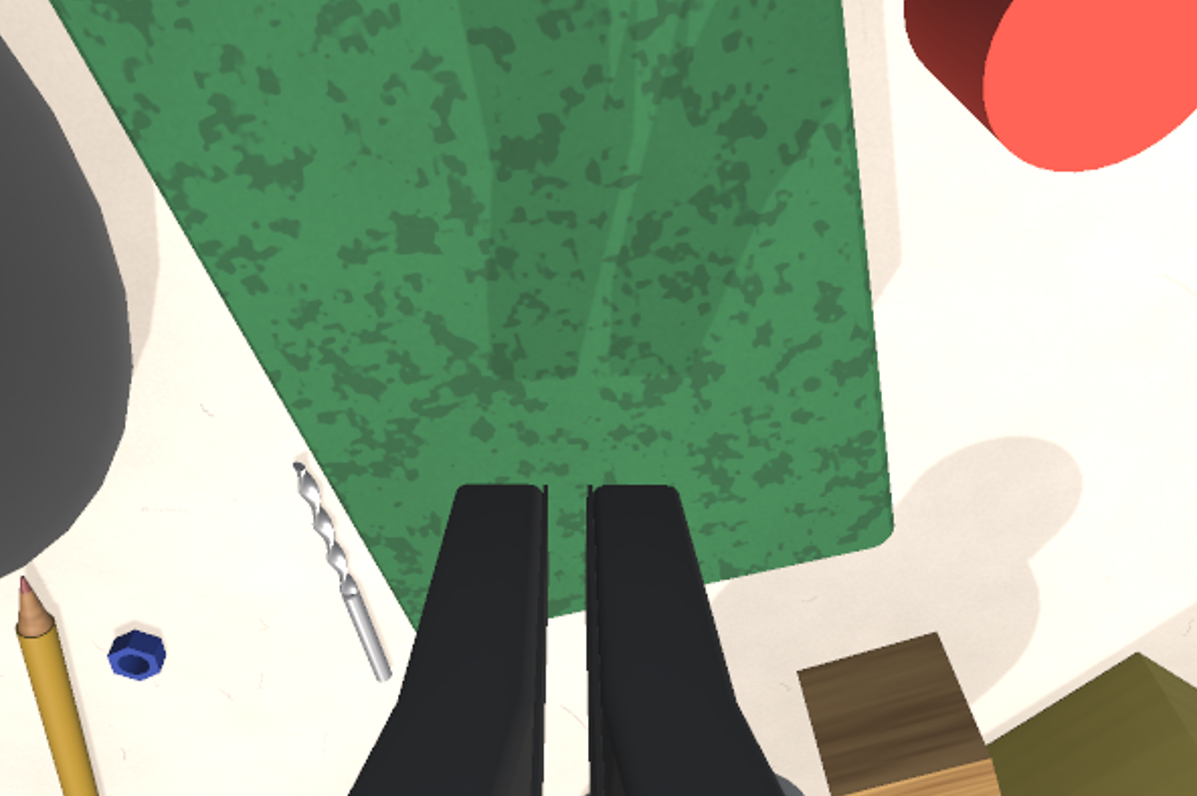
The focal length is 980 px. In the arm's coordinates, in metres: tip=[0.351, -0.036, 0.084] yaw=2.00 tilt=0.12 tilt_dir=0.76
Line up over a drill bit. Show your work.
Drill bit: at (346, 580)
Spot straight below the gripper: (560, 419)
Error right in the image ~ -0.042 m
Error up in the image ~ -0.068 m
Image right, in the arm's axes = (cos(yaw), sin(yaw)) = (cos(2.00), sin(2.00)) = (-0.416, 0.909)
Image up, in the arm's axes = (-sin(yaw), cos(yaw)) = (-0.909, -0.416)
Move = error right * image right + error up * image up = -0.042 * (-0.416, 0.909) + (-0.068) * (-0.909, -0.416) = (0.079, -0.010) m
Target = tip + move = (0.351, -0.036) + (0.079, -0.010) = (0.430, -0.046) m
Distance to move = sqrt(0.079**2 + (-0.010)**2) = 0.080 m
Already lined up (within 0.02 m)? 0.080 >= 0.02, so no
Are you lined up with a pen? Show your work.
Pen: at (61, 724)
Spot straight below the gripper: (560, 419)
Error right in the image ~ -0.108 m
Error up in the image ~ -0.107 m
Image right, in the arm's axes = (cos(yaw), sin(yaw)) = (cos(2.00), sin(2.00)) = (-0.416, 0.909)
Image up, in the arm's axes = (-sin(yaw), cos(yaw)) = (-0.909, -0.416)
Move = error right * image right + error up * image up = -0.108 * (-0.416, 0.909) + (-0.107) * (-0.909, -0.416) = (0.142, -0.054) m
Target = tip + move = (0.351, -0.036) + (0.142, -0.054) = (0.493, -0.090) m
Distance to move = sqrt(0.142**2 + (-0.054)**2) = 0.152 m
Lined up (within 0.02 m)? 0.152 >= 0.02, so no
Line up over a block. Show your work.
Block: at (902, 752)
Spot straight below the gripper: (560, 419)
Error right in the image ~ 0.070 m
Error up in the image ~ -0.098 m
Image right, in the arm's axes = (cos(yaw), sin(yaw)) = (cos(2.00), sin(2.00)) = (-0.416, 0.909)
Image up, in the arm's axes = (-sin(yaw), cos(yaw)) = (-0.909, -0.416)
Move = error right * image right + error up * image up = 0.070 * (-0.416, 0.909) + (-0.098) * (-0.909, -0.416) = (0.060, 0.104) m
Target = tip + move = (0.351, -0.036) + (0.060, 0.104) = (0.411, 0.068) m
Distance to move = sqrt(0.060**2 + 0.104**2) = 0.120 m
Already lined up (within 0.02 m)? 0.120 >= 0.02, so no
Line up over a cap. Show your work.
Cap: at (1068, 45)
Spot straight below the gripper: (560, 419)
Error right in the image ~ 0.056 m
Error up in the image ~ 0.044 m
Image right, in the arm's axes = (cos(yaw), sin(yaw)) = (cos(2.00), sin(2.00)) = (-0.416, 0.909)
Image up, in the arm's axes = (-sin(yaw), cos(yaw)) = (-0.909, -0.416)
Move = error right * image right + error up * image up = 0.056 * (-0.416, 0.909) + 0.044 * (-0.909, -0.416) = (-0.063, 0.033) m
Target = tip + move = (0.351, -0.036) + (-0.063, 0.033) = (0.288, -0.003) m
Distance to move = sqrt((-0.063)**2 + 0.033**2) = 0.071 m
Already lined up (within 0.02 m)? 0.071 >= 0.02, so no
